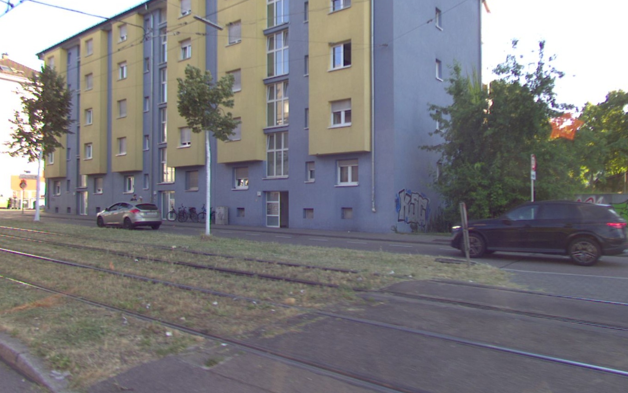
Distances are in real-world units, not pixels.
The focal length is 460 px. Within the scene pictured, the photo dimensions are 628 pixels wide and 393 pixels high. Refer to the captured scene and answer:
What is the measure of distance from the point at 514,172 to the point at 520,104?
2724 millimetres

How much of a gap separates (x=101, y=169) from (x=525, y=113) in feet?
103

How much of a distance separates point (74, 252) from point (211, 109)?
638cm

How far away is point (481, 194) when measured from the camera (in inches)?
747

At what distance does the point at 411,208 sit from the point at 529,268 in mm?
11232

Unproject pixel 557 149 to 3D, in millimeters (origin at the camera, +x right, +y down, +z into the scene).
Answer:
(9600, -1802, 17874)

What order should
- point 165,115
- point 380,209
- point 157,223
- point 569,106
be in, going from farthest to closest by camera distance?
1. point 165,115
2. point 157,223
3. point 380,209
4. point 569,106

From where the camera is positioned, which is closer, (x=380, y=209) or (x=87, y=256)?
(x=87, y=256)

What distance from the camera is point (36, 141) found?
2483cm

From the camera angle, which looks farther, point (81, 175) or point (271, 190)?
point (81, 175)

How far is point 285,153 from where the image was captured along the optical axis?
25751 mm

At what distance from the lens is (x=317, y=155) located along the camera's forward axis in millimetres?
23736

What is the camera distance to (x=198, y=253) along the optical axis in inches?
468

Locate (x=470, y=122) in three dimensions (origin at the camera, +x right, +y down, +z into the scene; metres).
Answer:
(6.71, -3.07, 19.63)

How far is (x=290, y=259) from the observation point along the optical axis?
10906mm

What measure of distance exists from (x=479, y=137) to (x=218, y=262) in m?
13.4

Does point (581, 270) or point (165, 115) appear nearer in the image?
point (581, 270)

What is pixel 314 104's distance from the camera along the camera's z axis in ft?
76.1

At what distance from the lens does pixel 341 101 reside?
2237 centimetres

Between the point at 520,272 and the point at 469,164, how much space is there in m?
10.1

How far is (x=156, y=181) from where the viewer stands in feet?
108

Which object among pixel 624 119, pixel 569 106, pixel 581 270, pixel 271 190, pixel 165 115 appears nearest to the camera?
pixel 581 270

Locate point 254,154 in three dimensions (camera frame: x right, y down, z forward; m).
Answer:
(-3.32, -2.29, 25.87)
